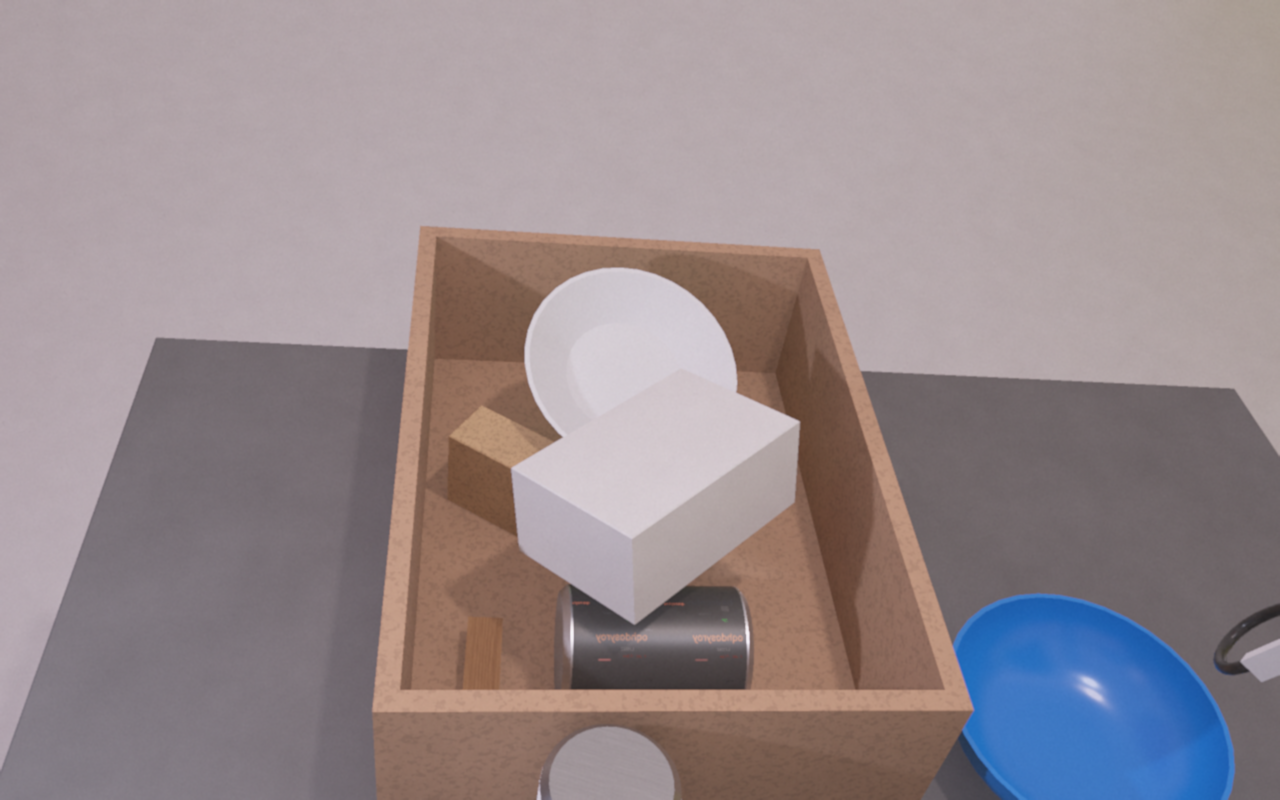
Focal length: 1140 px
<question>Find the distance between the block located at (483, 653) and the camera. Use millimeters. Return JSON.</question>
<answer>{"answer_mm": 688}</answer>
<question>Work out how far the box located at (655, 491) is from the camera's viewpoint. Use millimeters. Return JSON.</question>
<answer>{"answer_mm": 619}</answer>
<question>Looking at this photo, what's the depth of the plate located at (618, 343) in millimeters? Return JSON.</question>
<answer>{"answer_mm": 794}</answer>
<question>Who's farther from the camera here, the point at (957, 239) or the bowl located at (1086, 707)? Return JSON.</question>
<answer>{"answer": "point at (957, 239)"}</answer>
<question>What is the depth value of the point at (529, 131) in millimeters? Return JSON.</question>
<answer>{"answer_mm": 2396}</answer>
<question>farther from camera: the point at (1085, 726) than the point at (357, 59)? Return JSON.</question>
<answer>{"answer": false}</answer>
